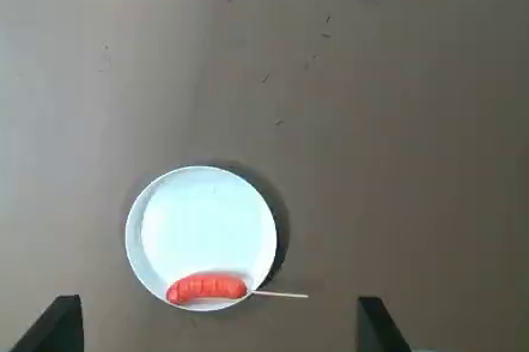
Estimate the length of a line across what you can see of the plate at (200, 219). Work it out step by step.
Real size ≈ 18.1 cm
Edges: (126, 245), (272, 219)
Size in the image = √((272 − 126)² + (245 − 219)²) = 148 px
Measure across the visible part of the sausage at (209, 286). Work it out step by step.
Real size ≈ 9.4 cm
Edges: (168, 290), (244, 283)
Size in the image = √((244 − 168)² + (290 − 283)²) = 76 px
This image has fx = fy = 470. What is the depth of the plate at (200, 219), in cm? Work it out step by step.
Depth = focal length × real size / size in the image = 470 × 18.1 / 148 = 57.5 cm
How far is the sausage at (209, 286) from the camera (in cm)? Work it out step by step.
Depth = focal length × real size / size in the image = 470 × 9.4 / 76 = 58.1 cm
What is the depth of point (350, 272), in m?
0.584
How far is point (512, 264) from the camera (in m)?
0.579
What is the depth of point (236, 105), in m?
0.558
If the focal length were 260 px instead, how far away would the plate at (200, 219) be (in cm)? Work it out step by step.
Depth = focal length × real size / size in the image = 260 × 18.1 / 148 = 31.8 cm
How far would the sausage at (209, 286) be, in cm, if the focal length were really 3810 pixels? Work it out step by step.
Depth = focal length × real size / size in the image = 3810 × 9.4 / 76 = 471.2 cm
